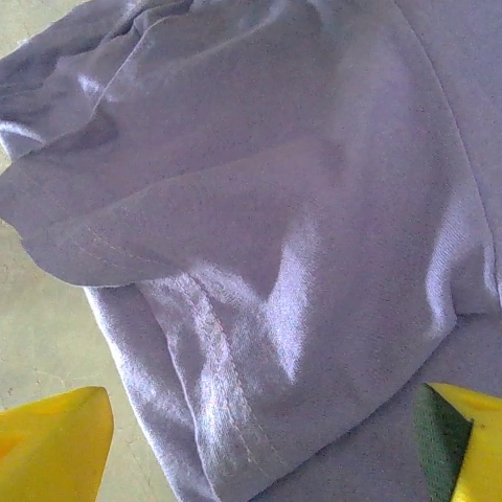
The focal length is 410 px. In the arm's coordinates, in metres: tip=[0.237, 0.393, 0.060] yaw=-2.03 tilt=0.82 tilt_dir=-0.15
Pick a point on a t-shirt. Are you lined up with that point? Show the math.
T-shirt: pixel (271, 209)
Going straight down, the gripper lands at: (298, 401)
Gap right in the picture ≈ -0.007 m
Gap up in the picture ≈ 0.064 m
Picture right, in the arm's axes = (cos(yaw), sin(yaw)) = (cos(-2.03), sin(-2.03)) = (-0.443, -0.896)
Picture up, in the arm's axes = (-sin(yaw), cos(yaw)) = (0.896, -0.443)
Move = gap right × picture right + gap up × picture up = -0.007 × (-0.443, -0.896) + 0.064 × (0.896, -0.443) = (0.060, -0.022) m
Goal = tip + move = (0.237, 0.393) + (0.060, -0.022) = (0.297, 0.371) m
Distance to move = √(0.060² + (-0.022)²) = 0.064 m
Lined up (within 0.02 m)? 0.064 ≥ 0.02, so no
